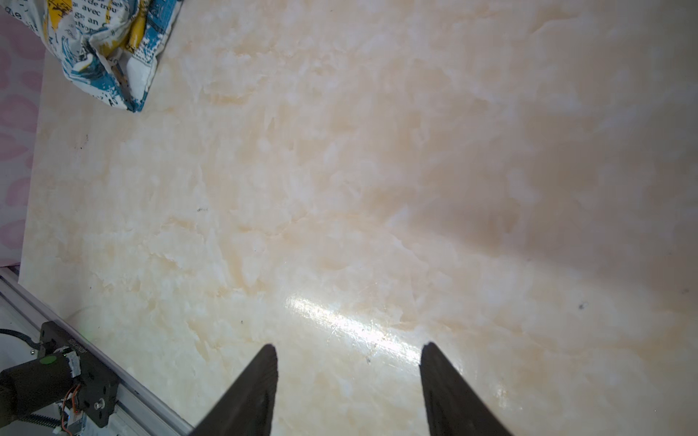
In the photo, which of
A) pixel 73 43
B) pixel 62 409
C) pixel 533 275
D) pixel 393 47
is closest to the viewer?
pixel 533 275

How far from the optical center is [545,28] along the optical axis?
6.50 inches

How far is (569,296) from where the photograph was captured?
0.159m

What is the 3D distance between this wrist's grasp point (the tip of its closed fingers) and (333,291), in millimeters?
127

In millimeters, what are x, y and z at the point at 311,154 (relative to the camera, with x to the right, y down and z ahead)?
(-34, -55, 230)

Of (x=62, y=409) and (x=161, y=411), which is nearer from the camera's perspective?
(x=161, y=411)

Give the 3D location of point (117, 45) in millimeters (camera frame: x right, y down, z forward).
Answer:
(-292, -204, 311)

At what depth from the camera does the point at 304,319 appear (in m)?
0.231

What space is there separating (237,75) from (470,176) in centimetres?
25.3

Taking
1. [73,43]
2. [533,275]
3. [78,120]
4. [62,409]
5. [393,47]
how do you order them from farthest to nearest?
[78,120] → [62,409] → [73,43] → [393,47] → [533,275]

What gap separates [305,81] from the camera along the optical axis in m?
0.233

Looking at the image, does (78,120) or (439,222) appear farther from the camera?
(78,120)

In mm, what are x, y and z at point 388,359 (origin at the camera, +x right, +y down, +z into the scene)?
(35, 111, 202)

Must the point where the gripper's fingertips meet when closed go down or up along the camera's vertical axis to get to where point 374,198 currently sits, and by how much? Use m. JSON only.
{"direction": "up", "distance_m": 0.064}

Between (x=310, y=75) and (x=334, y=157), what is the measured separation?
7.9 centimetres

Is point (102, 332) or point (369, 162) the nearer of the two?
point (369, 162)

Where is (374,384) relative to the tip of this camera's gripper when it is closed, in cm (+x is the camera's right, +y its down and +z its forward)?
(2.5, 8.3, 11.2)

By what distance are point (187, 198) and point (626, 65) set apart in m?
0.394

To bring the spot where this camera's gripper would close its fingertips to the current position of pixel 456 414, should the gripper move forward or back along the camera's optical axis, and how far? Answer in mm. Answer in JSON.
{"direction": "back", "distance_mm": 31}

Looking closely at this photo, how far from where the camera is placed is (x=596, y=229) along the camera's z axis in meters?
0.155

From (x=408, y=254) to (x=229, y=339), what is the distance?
0.213m

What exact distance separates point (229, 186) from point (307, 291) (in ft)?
0.448

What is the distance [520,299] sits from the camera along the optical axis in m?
0.169

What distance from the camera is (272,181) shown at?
0.804 ft

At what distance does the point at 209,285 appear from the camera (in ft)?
0.907

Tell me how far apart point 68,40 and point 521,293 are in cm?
53.5

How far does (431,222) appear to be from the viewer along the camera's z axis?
191 mm
